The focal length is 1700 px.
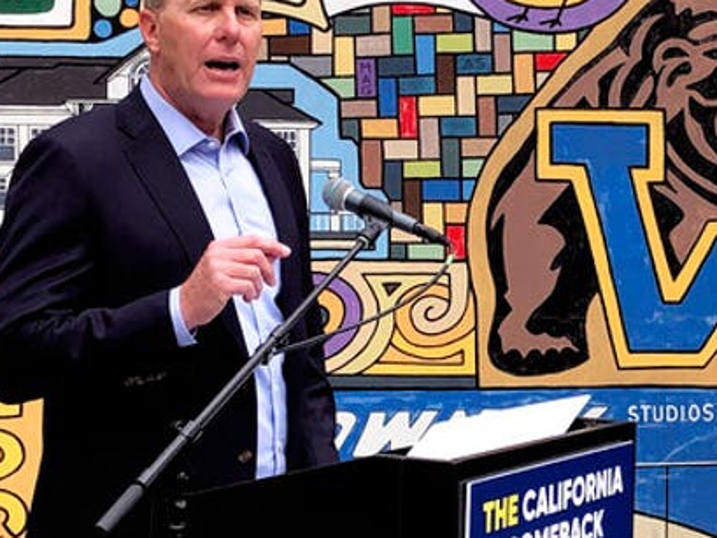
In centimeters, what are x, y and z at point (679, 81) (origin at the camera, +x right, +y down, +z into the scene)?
(105, -62, 559)

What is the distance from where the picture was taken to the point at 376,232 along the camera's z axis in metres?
2.94

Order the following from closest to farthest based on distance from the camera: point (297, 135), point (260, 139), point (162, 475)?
point (162, 475)
point (260, 139)
point (297, 135)

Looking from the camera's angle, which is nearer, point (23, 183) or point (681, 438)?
point (23, 183)

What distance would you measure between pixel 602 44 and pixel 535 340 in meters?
0.99

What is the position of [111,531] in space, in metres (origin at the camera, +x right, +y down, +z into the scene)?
(-0.43, 0.46, 3.01)

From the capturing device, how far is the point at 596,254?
5.55 metres

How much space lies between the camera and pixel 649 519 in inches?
221

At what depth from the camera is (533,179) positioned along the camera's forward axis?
5.52 m

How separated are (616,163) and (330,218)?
0.96 m

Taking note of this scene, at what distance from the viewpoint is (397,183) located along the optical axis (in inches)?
216

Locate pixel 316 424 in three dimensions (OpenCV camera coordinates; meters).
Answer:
(-0.08, 0.30, 3.35)

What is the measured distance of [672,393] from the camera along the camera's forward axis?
5.60 meters

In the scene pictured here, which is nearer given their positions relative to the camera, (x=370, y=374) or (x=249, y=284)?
(x=249, y=284)

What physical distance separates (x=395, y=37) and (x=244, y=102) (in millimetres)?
531

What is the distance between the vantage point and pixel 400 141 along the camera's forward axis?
5.47 m

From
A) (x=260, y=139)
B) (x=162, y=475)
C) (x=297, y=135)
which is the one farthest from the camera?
(x=297, y=135)

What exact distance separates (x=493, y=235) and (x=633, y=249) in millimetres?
465

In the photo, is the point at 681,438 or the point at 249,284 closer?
the point at 249,284

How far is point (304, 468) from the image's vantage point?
313 cm

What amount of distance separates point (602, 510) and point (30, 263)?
130cm

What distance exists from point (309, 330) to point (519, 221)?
2.20 metres

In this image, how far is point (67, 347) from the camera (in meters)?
2.99
